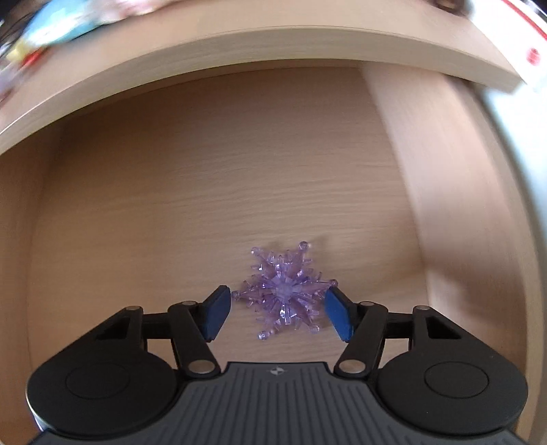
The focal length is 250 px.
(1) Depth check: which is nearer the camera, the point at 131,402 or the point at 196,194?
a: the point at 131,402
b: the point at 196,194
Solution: a
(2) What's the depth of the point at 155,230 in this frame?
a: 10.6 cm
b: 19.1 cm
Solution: b
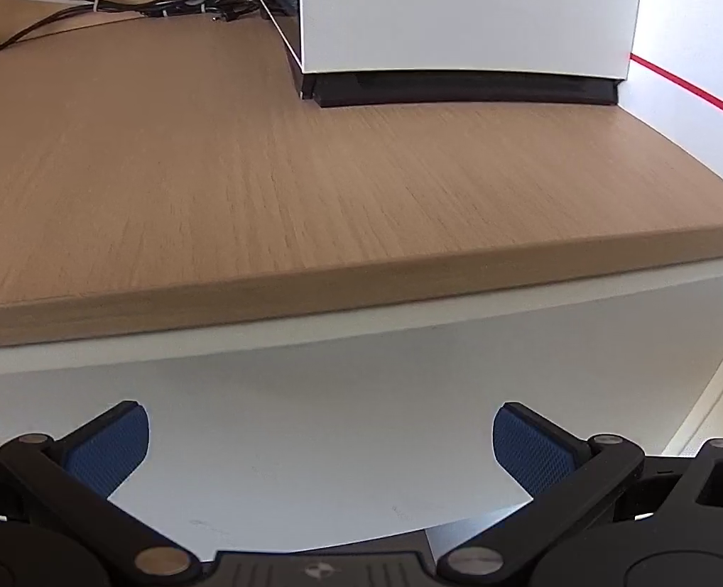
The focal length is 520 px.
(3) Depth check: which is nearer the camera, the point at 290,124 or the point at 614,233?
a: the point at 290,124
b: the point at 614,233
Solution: b
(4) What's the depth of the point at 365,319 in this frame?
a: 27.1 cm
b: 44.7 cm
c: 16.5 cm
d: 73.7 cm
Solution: c
